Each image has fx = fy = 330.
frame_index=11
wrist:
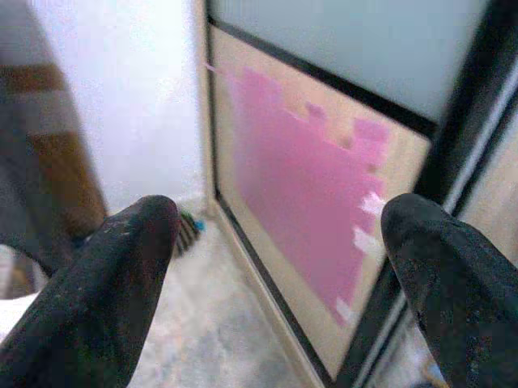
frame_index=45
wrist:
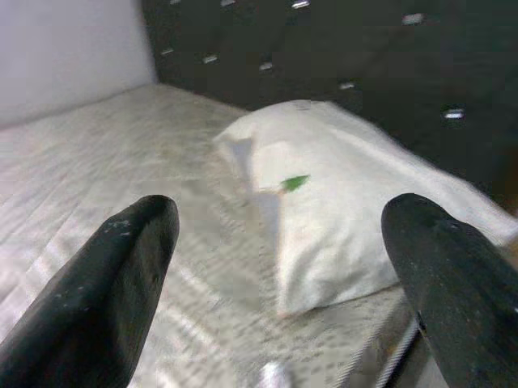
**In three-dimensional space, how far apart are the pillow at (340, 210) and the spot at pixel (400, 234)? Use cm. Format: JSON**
{"result_cm": 41.5}

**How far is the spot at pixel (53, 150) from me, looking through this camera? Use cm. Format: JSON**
{"result_cm": 98.9}

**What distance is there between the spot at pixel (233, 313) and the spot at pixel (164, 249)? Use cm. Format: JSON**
{"result_cm": 45.3}

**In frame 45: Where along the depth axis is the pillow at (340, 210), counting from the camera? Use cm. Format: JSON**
{"result_cm": 49.6}

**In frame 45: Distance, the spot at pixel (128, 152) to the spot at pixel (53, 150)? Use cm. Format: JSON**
{"result_cm": 24.5}

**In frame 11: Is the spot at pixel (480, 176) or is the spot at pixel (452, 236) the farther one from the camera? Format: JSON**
{"result": "spot at pixel (480, 176)"}

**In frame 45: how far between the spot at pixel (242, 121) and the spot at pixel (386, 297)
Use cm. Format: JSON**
{"result_cm": 51.0}

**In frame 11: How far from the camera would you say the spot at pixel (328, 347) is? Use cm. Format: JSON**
{"result_cm": 67.6}

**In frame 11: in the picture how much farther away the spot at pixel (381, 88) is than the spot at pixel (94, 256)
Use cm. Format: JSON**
{"result_cm": 34.0}

